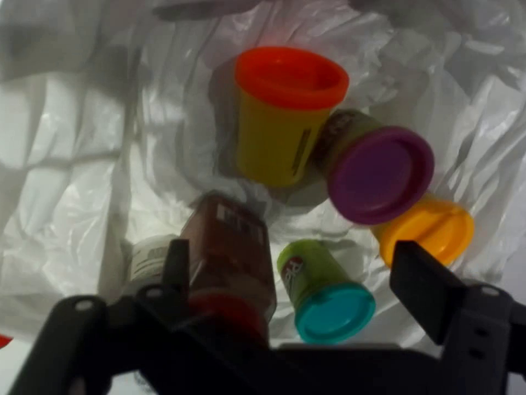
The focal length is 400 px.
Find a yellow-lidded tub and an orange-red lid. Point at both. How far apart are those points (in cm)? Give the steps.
Yellow-lidded tub: at (439, 227), depth ≈ 21.5 cm
Orange-red lid: at (292, 78), depth ≈ 18.7 cm
Gap across the image ≈ 11.0 cm
Depth gap = 21.5 - 18.7 = 2.8 cm
Straight-line distance = √(gap across the image² + depth gap²) = √(11.0² + 2.8²) = 11.4 cm
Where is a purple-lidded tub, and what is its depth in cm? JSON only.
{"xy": [379, 173], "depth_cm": 19.4}
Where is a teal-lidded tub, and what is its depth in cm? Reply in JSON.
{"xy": [325, 296], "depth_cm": 22.6}
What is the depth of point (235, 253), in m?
0.191
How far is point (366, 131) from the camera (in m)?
0.190
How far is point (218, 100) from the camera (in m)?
0.206
